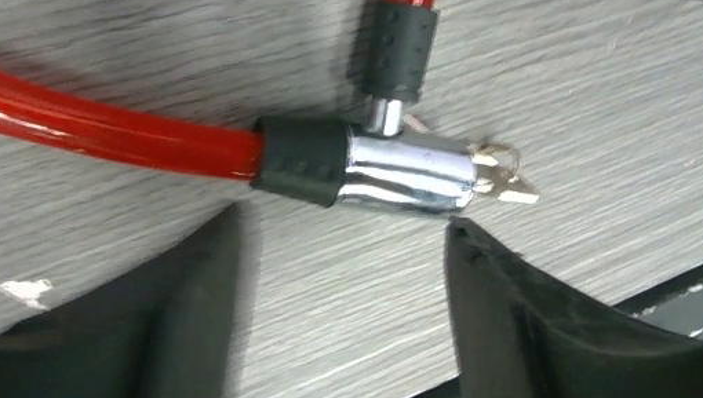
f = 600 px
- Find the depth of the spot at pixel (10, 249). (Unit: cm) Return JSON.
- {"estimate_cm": 15.4}
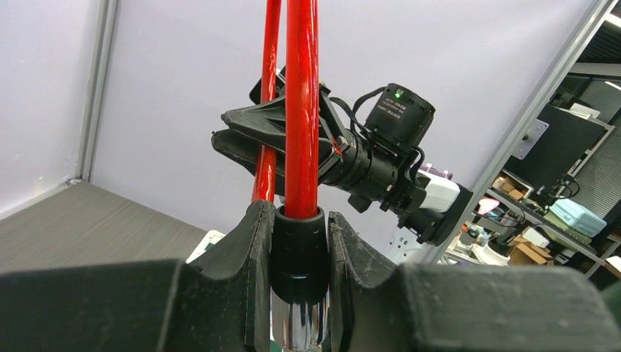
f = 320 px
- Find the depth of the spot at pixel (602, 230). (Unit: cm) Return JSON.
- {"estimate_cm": 363.9}
